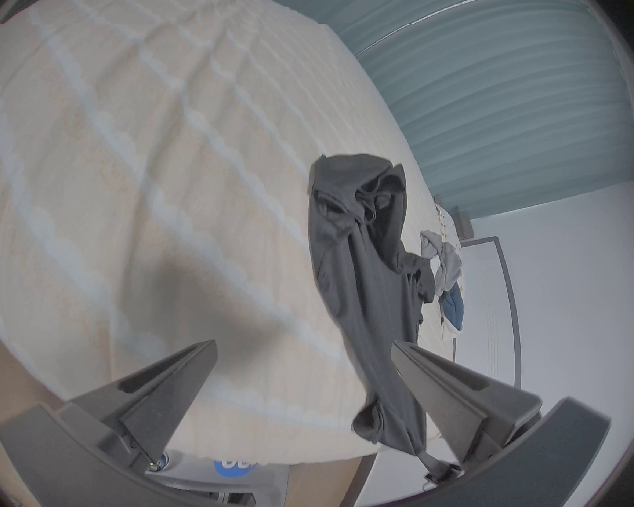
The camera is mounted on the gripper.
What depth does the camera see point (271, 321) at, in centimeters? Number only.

15.1

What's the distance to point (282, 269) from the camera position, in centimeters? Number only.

17.0

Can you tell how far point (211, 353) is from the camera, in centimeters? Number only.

8.1

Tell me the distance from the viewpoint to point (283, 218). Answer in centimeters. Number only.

18.0

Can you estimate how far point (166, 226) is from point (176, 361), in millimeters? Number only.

86

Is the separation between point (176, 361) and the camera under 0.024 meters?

no

